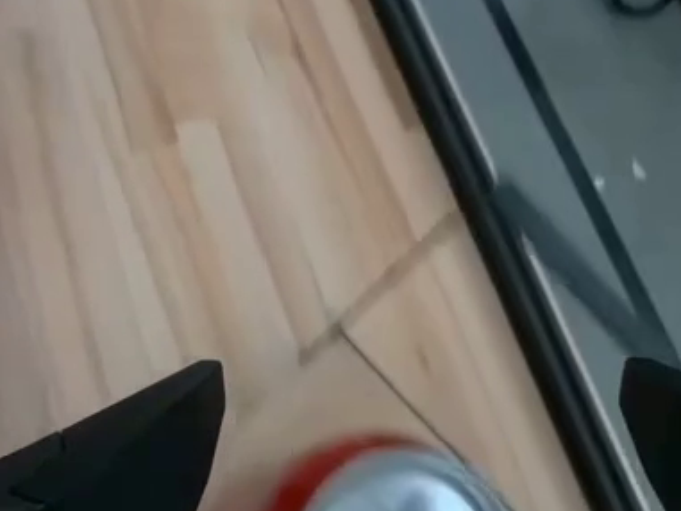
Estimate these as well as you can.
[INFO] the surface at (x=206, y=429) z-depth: 9.8 centimeters
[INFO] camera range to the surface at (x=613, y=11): 193.5 centimeters
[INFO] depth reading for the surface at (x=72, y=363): 27.1 centimeters
